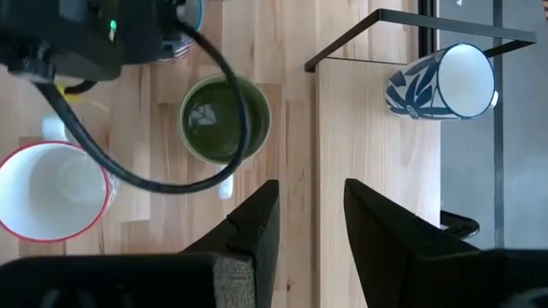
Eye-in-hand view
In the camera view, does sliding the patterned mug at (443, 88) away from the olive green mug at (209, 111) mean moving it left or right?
right
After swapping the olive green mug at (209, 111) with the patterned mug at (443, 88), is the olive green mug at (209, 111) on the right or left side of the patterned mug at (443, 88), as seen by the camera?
right
